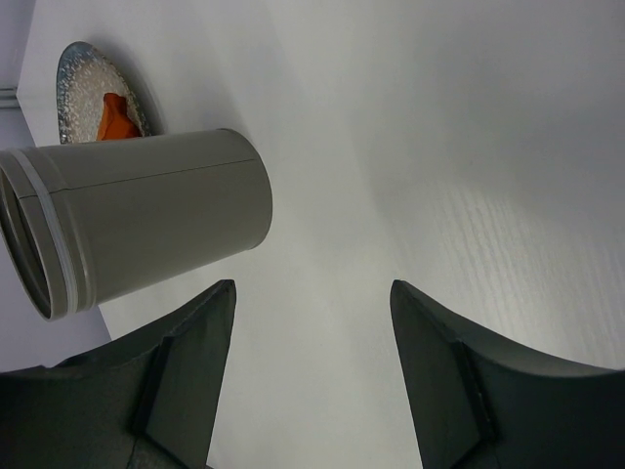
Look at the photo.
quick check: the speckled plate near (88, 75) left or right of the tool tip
left
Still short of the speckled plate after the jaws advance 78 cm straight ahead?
No.
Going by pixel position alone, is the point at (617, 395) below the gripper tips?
Yes.
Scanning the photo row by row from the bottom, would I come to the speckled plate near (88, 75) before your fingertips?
No.
